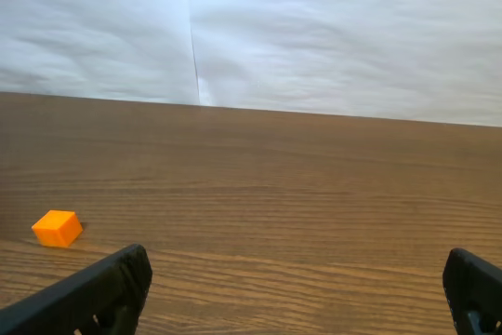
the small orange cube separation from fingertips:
31.3 cm
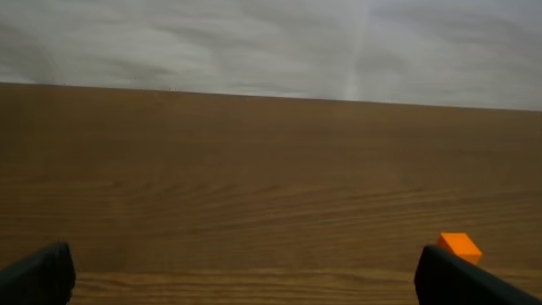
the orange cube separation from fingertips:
31.1 cm
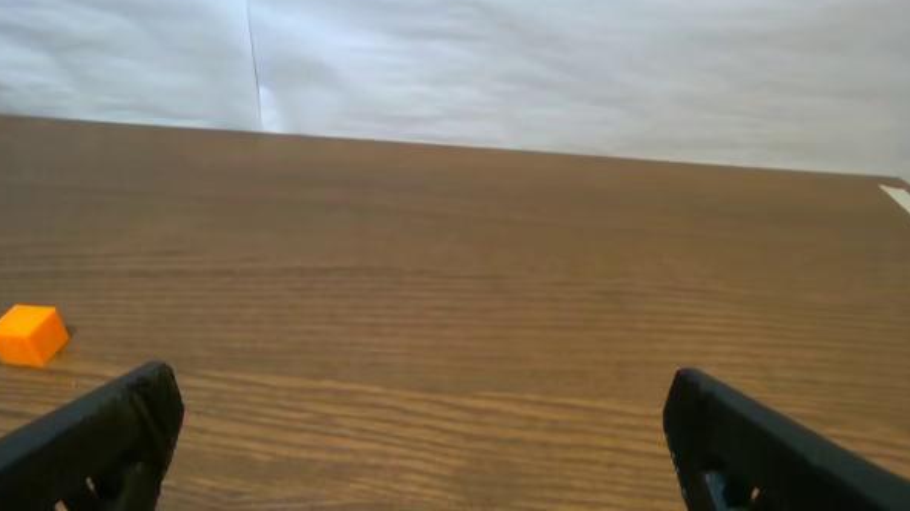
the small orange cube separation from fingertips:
31.3 cm
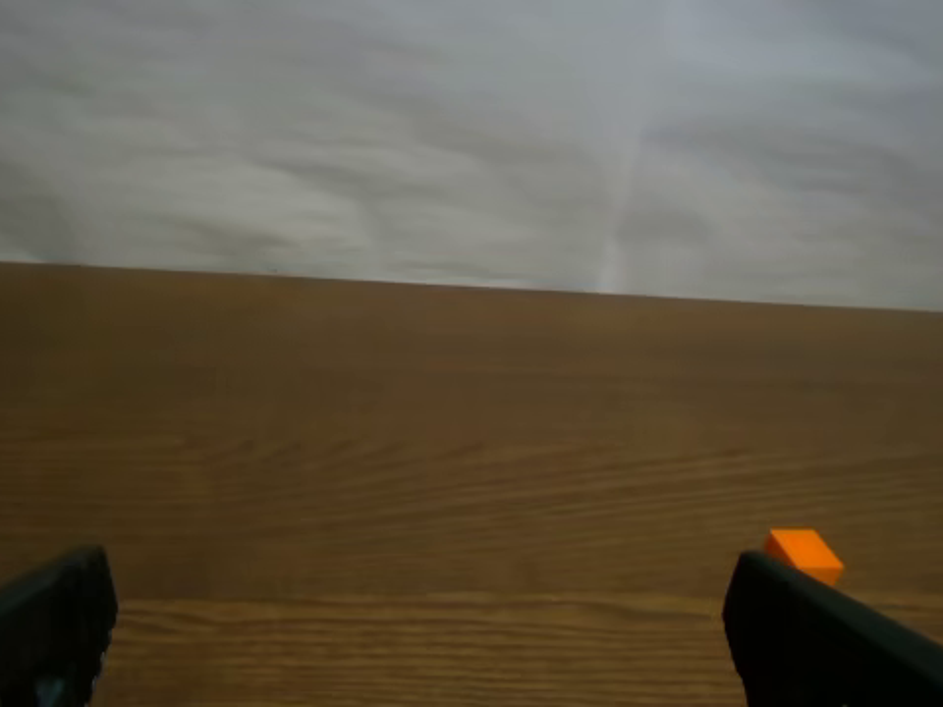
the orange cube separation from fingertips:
31.1 cm
